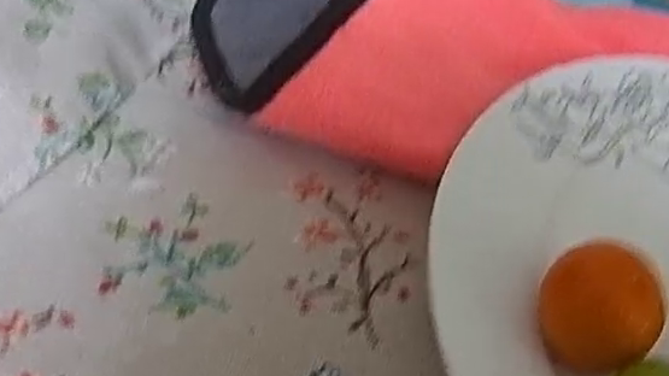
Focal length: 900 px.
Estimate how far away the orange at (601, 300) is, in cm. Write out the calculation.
Real size ≈ 3.1 cm
Endpoints: (601, 241), (601, 370)
Size in the image = 370 - 241 = 129 px
Distance from the camera = focal length · real size / size in the image = 900 · 3.1 / 129 = 21.6 cm
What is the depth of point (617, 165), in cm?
26.4
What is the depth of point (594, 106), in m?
0.269
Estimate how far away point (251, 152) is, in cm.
27.6
